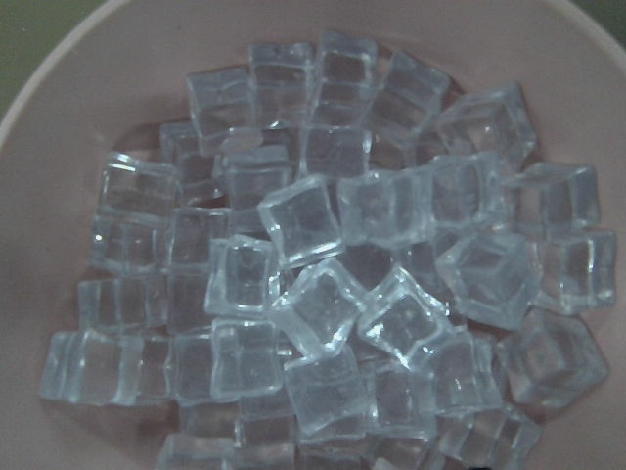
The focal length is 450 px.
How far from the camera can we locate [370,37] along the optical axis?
0.493 feet

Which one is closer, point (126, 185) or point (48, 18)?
point (126, 185)

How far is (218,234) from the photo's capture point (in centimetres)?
16.0

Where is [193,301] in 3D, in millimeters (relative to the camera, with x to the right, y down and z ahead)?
(-42, 22, 160)

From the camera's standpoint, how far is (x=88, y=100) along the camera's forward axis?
135 millimetres

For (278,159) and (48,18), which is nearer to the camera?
(278,159)

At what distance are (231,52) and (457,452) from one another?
0.158m

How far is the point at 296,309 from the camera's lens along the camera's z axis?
5.76 inches

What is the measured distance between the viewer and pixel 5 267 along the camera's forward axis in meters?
0.134

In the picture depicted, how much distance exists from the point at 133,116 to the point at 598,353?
0.171 metres

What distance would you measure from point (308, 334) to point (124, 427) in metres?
0.072

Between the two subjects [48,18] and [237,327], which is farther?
[48,18]

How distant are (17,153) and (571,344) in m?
0.179

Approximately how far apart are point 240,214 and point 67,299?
0.063m

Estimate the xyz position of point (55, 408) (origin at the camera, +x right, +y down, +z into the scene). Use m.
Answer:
(-0.080, 0.053, 0.140)

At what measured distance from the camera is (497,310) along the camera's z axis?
0.142 metres

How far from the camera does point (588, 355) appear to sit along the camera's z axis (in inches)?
5.83

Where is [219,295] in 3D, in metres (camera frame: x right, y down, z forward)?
(-0.032, 0.020, 0.155)

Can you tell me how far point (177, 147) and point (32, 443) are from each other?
0.101 m

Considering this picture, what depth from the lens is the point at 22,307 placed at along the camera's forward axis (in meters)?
0.138

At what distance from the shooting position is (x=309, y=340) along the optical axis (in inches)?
5.78
